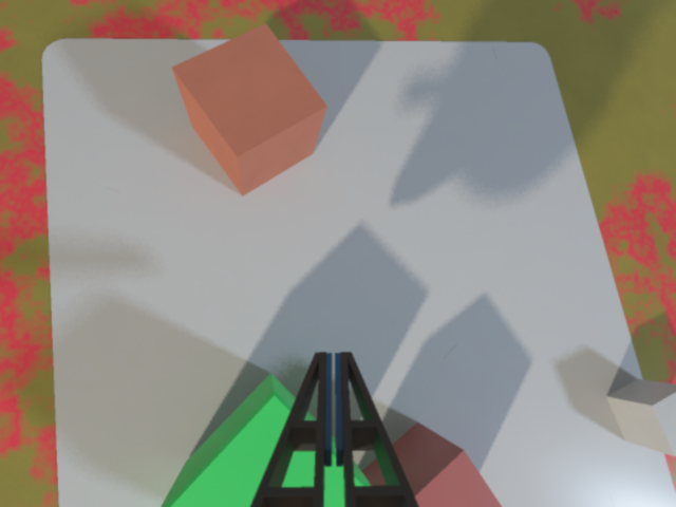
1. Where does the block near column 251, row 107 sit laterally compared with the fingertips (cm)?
left: 3.2 cm
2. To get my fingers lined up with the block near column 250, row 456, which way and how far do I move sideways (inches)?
left: 1.1 in
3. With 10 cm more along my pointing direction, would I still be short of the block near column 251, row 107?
nope
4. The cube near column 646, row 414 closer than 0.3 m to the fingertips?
yep
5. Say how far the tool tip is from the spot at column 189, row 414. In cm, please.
about 8.0 cm
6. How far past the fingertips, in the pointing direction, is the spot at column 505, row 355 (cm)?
about 5.3 cm
